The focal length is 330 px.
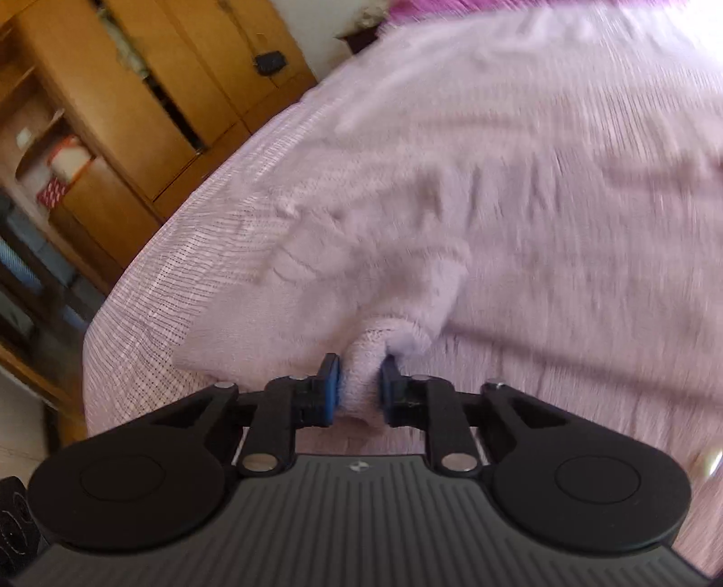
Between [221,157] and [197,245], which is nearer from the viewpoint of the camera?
[197,245]

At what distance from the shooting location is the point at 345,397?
0.401 feet

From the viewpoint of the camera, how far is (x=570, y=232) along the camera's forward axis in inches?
7.18

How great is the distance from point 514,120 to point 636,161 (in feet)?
0.443

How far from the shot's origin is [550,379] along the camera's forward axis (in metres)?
0.137

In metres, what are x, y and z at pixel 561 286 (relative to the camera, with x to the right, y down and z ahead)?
(0.111, 0.001, 0.164)

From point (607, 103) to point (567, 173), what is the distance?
14.8 centimetres

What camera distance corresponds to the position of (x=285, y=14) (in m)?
1.818

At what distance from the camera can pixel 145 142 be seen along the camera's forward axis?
1416 millimetres

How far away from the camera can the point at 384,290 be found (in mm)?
176

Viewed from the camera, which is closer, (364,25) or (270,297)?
(270,297)

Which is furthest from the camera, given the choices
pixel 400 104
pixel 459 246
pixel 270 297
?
pixel 400 104

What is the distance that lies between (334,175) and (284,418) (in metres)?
0.321

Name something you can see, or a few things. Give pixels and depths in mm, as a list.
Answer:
- wooden wardrobe (135, 104): 1300 mm
- cardigan (361, 270): 204 mm

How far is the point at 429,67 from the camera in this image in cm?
55.2

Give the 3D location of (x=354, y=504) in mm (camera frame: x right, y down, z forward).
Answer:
(-1, 37, 49)

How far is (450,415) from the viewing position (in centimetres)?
7.7

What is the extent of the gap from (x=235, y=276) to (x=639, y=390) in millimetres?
328
